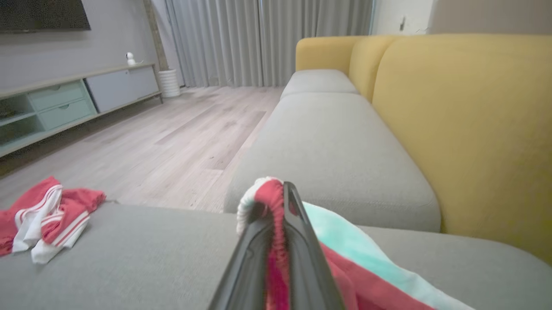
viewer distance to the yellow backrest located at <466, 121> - 18.6 inches.
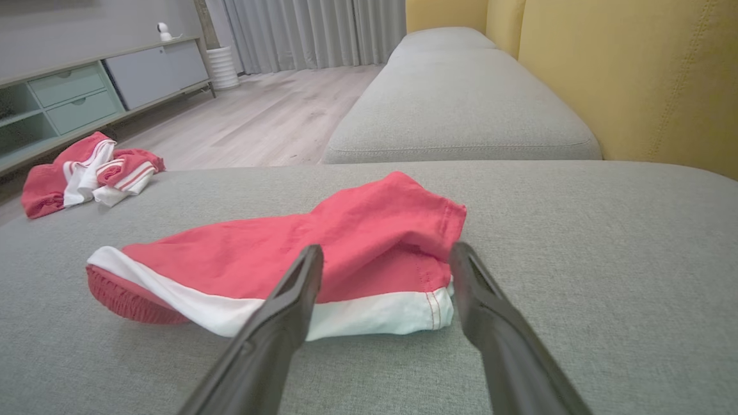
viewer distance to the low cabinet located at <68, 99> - 69.7 inches.
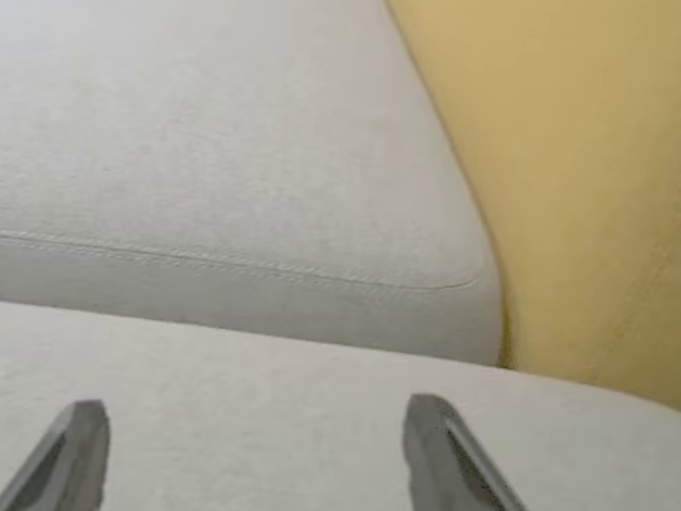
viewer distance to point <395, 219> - 22.3 inches.
